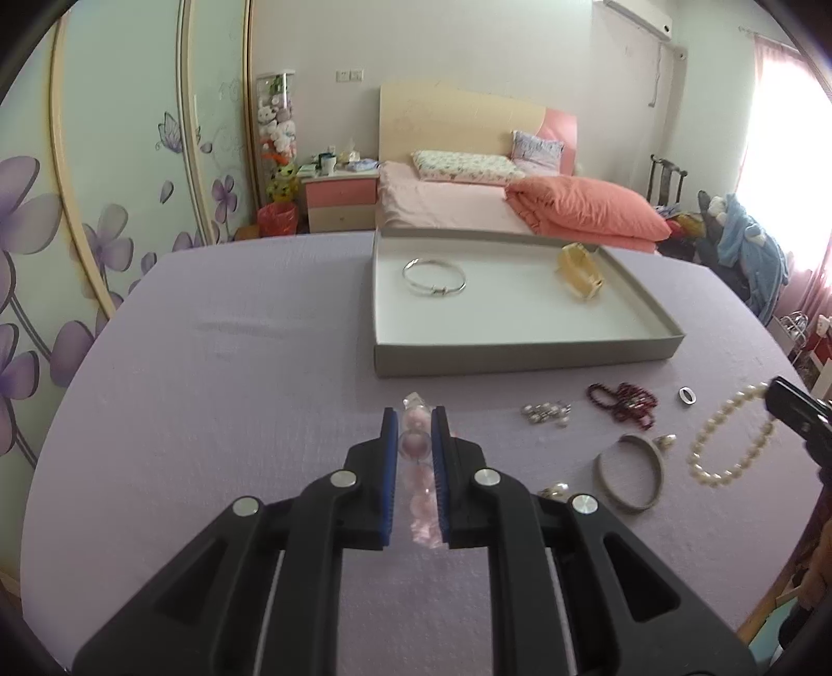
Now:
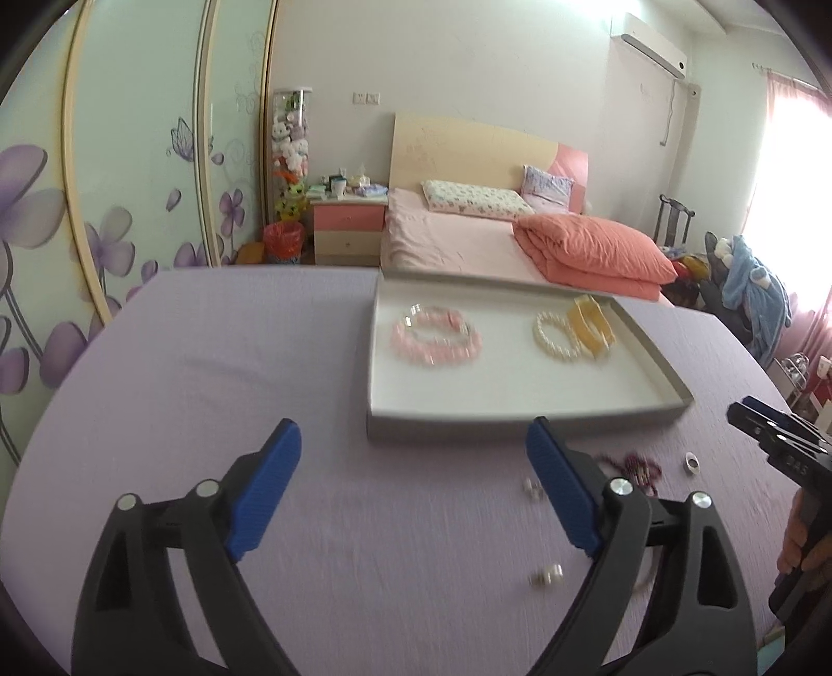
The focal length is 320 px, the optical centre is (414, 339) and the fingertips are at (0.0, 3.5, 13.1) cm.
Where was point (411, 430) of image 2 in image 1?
[416, 359]
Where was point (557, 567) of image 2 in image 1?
[562, 484]
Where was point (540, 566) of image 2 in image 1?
[545, 484]
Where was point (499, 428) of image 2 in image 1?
[498, 355]
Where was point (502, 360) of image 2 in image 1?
[498, 301]
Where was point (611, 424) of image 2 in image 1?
[604, 356]
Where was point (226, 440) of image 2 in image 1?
[246, 388]
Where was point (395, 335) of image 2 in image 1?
[395, 283]
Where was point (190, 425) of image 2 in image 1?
[210, 380]
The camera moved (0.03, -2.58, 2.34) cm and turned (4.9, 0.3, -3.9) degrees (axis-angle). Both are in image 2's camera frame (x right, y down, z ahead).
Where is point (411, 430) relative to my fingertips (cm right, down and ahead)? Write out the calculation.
Match in image 1: (416, 359)
Lens distortion: too large to triangulate
Depth by eye ≈ 20.7 cm
Right of the camera ≈ -0.2 cm
Down from the camera ≈ 6.1 cm
Offset = (right, down, depth) - fingertips = (-0.2, 6.1, 20.7) - (0.0, 3.5, 13.1) = (-0.2, 2.6, 7.6) cm
Would closing now pinch that exact spot? no
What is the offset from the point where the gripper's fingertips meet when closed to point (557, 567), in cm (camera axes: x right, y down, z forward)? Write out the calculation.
Match in image 1: (562, 484)
Lens distortion: too large to triangulate
Depth by eye ≈ 15.0 cm
Right of the camera ≈ 9.1 cm
Down from the camera ≈ 14.5 cm
Offset = (right, down, depth) - fingertips = (9.1, 14.5, 15.0) - (0.0, 3.5, 13.1) = (9.1, 11.0, 1.9) cm
Would closing now pinch that exact spot? no
